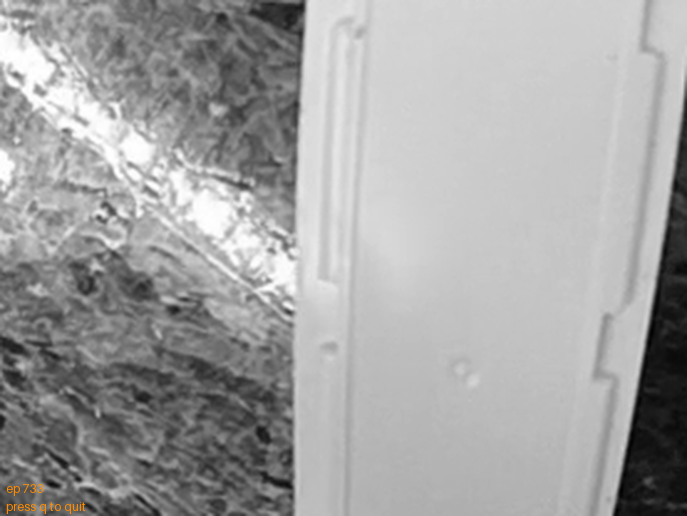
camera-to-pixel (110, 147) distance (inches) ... 4
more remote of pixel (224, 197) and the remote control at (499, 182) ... pixel (224, 197)
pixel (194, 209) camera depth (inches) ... 4
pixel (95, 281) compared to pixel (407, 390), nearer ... pixel (407, 390)
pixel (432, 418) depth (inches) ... 3
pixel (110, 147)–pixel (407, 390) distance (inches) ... 2
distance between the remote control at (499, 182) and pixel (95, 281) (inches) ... 2
